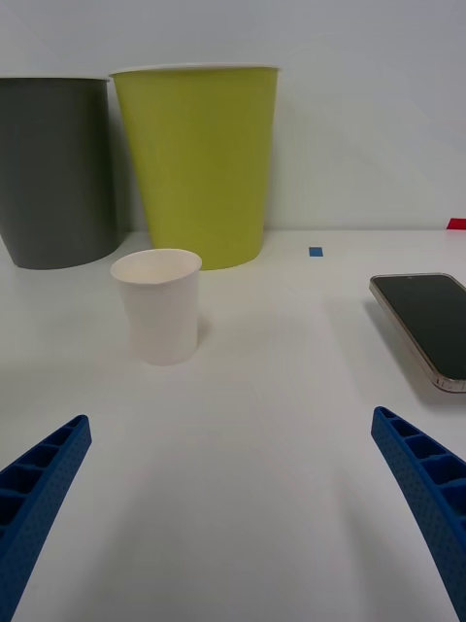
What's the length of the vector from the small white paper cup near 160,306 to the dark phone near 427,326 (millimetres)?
They're about 207 millimetres apart.
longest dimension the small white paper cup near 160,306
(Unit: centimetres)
Probably 10.0 centimetres.
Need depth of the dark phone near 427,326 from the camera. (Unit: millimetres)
Roughly 295 millimetres from the viewpoint.
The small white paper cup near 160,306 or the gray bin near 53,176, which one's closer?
The small white paper cup is the nearer one.
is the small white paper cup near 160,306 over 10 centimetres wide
No
